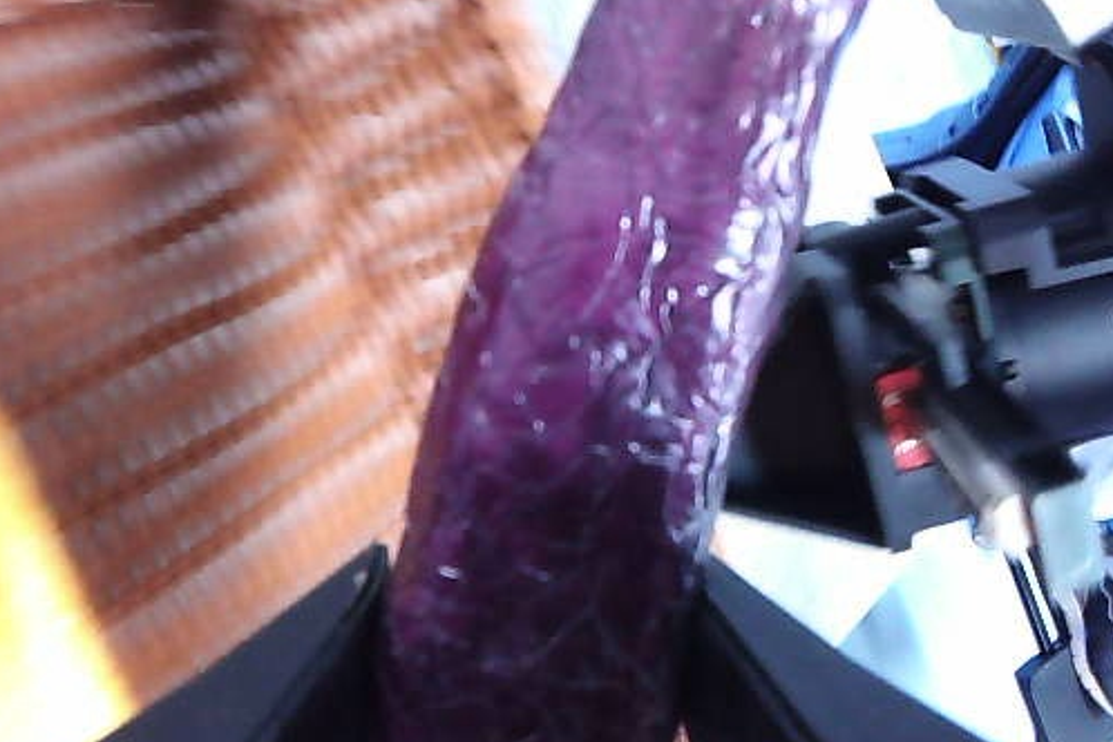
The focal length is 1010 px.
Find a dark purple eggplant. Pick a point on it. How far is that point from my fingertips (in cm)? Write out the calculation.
Where the fingertips would meet: at (527, 575), depth ≈ 13.3 cm
Dark purple eggplant: at (613, 436), depth ≈ 9.6 cm
Ahead = object depth − fingertip depth = 9.6 − 13.3 = -3.7 cm
Right of the fingertips ≈ 0.8 cm
Down from the fingertips ≈ -2.1 cm
Distance = √(ahead² + right² + down²) = √((-3.7)² + 0.8² + (-2.1)²) = 4.3 cm
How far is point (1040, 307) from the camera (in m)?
0.218
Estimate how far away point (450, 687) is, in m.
0.097
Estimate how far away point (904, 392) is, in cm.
21.8
